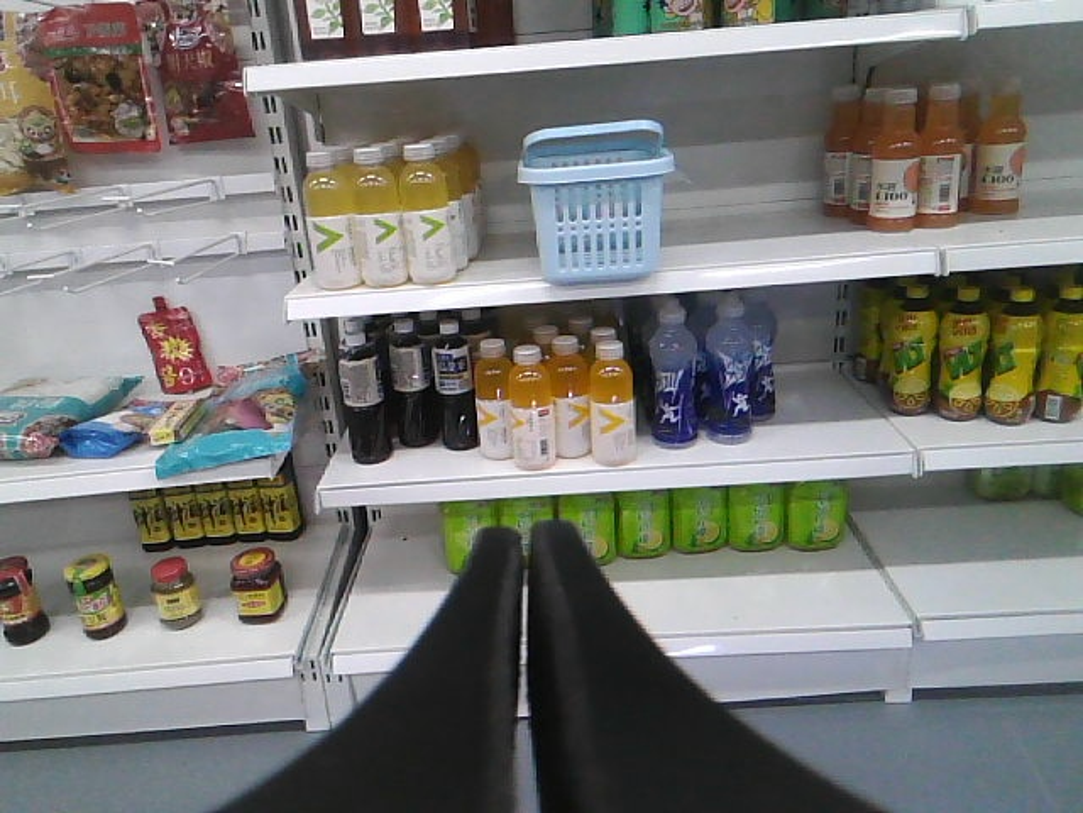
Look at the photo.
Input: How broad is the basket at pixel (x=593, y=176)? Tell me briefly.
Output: Around 16.2 centimeters, I'd say.
